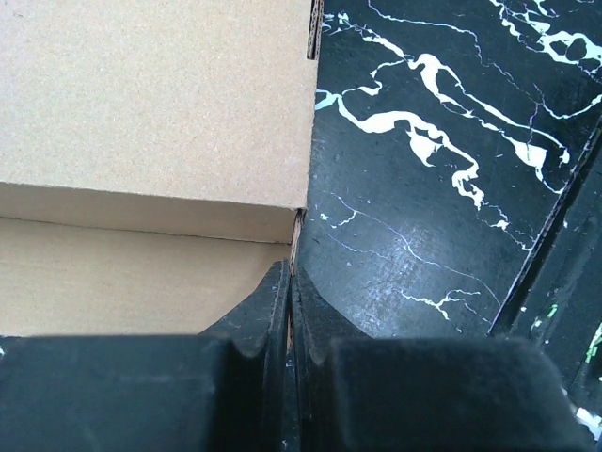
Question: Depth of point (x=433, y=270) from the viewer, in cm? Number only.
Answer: 19.3

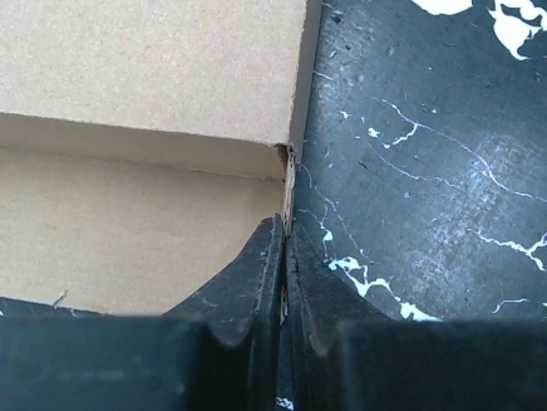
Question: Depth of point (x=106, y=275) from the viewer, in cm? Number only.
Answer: 18.9

